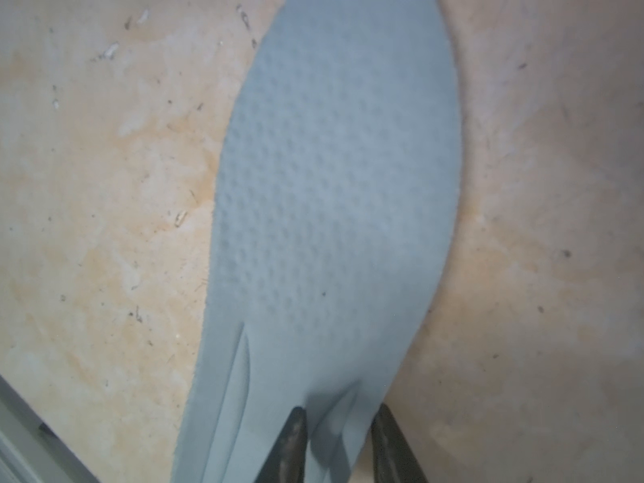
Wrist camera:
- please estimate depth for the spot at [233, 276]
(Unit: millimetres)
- 106 mm.
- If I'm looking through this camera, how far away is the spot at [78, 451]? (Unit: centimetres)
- 15.1 cm.
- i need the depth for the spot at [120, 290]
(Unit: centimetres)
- 13.3 cm.
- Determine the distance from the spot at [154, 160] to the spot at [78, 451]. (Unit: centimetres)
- 15.4 cm.
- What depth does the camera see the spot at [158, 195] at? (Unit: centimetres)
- 12.1 cm.
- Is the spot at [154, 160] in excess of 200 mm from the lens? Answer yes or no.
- No.
